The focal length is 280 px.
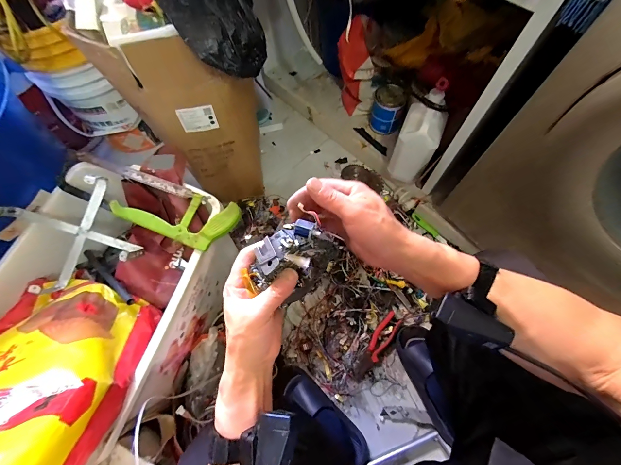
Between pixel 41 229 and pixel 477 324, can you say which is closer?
pixel 477 324

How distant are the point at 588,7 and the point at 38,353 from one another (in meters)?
0.907

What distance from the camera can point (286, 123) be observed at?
3.568 ft

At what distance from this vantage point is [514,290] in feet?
0.946

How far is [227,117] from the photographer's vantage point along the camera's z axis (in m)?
0.658

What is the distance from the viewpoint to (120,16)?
1.681 ft

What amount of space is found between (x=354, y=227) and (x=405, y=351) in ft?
1.945

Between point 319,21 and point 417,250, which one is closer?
point 417,250

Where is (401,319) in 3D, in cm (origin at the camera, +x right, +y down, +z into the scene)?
(25.9, 24.6, 78.8)

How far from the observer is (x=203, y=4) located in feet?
1.562

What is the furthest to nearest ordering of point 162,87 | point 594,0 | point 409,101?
point 409,101
point 162,87
point 594,0

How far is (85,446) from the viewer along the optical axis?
1.186ft

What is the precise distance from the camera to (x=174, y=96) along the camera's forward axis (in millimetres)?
596

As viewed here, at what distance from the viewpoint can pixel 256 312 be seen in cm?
28.1

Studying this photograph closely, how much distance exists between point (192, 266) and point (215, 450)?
1.145ft

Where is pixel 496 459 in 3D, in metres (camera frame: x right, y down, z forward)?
(0.239, 0.293, 0.358)

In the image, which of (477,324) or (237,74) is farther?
(237,74)

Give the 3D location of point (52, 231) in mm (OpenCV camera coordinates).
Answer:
(-592, -3, 637)

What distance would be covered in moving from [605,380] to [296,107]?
1084 mm

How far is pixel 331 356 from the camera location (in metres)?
0.767

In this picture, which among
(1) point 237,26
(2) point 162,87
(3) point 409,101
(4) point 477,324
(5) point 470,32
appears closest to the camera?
(4) point 477,324

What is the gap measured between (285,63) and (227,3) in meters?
0.621

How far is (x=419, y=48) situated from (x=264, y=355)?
88.8cm
